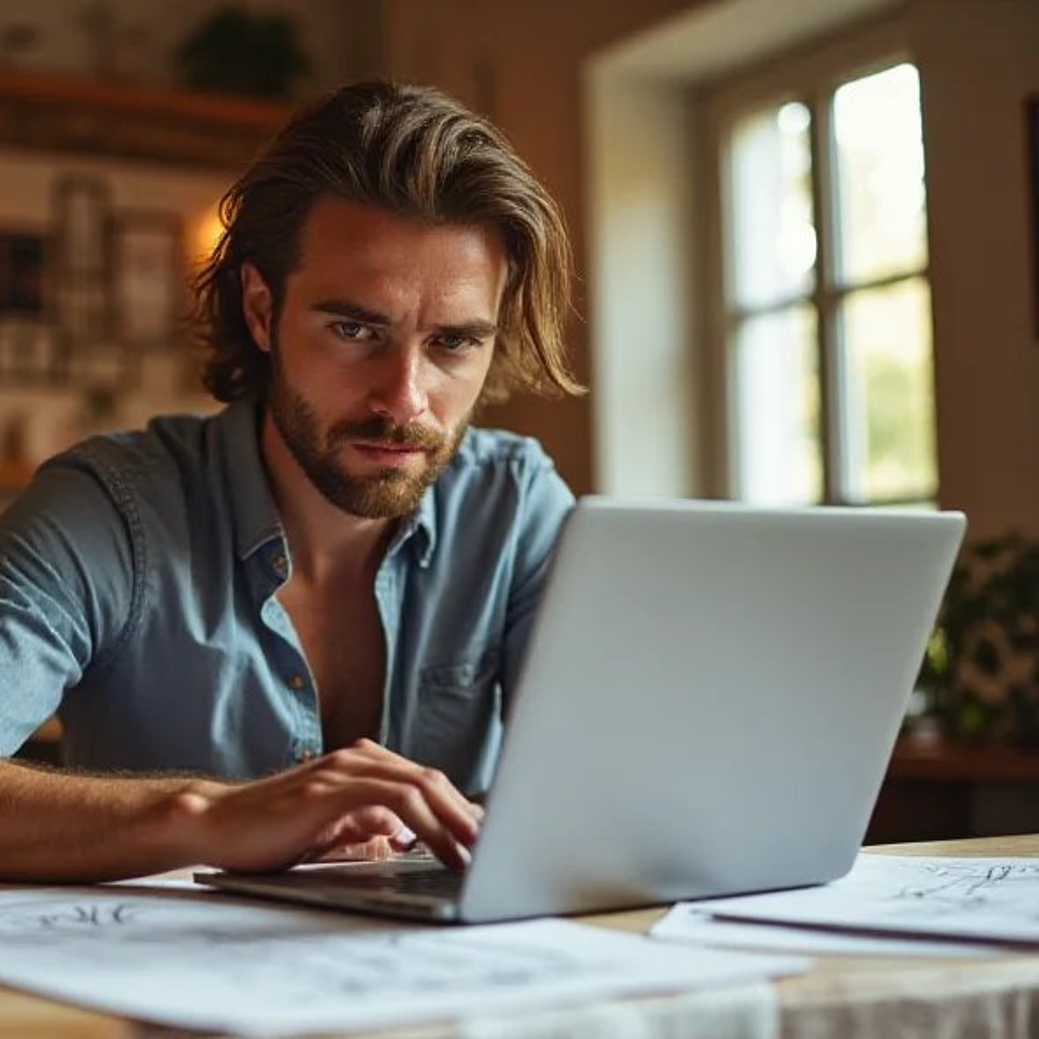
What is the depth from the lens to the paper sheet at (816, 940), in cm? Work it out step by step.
Edges: (664, 915), (987, 954)
Physical size across the line of sight ≈ 16.3 cm
Size in the image = √((987 - 664)² + (954 - 915)²) = 325 px
Focal length ≈ 1760 px
Distance = focal length × physical size / size in the image = 1760 × 16.3 / 325 = 88.3 cm
